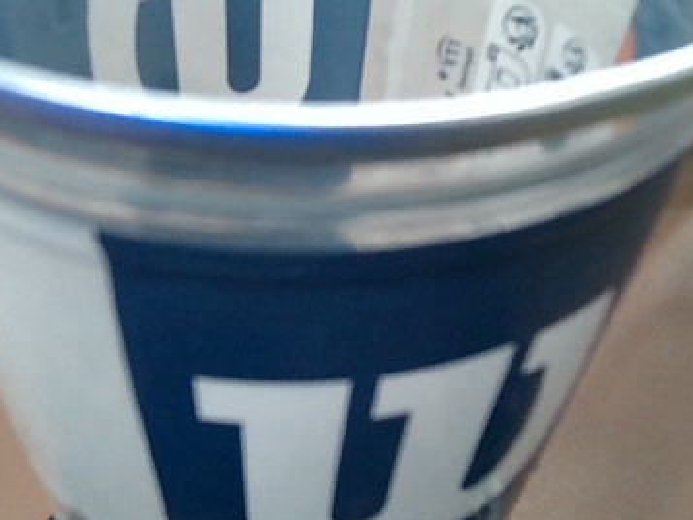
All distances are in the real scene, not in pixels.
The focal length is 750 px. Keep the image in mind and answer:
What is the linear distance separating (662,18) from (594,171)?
0.051m

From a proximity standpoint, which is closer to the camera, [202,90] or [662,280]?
[202,90]

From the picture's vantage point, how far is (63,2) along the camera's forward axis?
11.5 centimetres

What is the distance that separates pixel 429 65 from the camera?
13.4cm

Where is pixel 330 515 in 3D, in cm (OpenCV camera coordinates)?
(-0.2, 2.6, 7.7)

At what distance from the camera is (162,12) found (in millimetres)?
127

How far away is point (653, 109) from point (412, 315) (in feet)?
0.086

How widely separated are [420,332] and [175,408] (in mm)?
23

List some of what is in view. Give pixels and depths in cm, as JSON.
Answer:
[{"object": "can", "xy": [309, 286], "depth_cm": 5.9}]

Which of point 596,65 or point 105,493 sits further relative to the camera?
point 596,65

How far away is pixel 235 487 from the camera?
0.239ft

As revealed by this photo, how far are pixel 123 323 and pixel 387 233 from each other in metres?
0.023

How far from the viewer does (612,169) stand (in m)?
0.063

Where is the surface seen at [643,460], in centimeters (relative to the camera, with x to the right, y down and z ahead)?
(11.2, 7.6, 28.2)

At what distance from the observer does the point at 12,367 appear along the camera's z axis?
74 mm

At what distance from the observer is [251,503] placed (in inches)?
2.93

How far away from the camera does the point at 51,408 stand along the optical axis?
74 mm

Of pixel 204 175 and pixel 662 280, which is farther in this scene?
pixel 662 280
